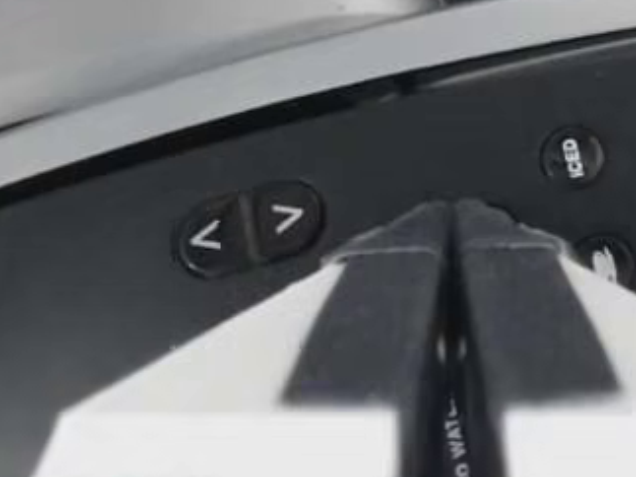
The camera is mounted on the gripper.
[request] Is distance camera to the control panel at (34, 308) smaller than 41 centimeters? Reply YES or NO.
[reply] YES
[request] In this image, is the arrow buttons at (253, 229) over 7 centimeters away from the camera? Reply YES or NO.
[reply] YES
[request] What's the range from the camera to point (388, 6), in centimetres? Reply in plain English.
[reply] Relative to the camera, point (388, 6) sits at a depth of 20.2 centimeters.
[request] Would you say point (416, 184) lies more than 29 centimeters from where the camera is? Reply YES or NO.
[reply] NO
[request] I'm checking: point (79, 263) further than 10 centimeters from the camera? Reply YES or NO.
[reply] YES
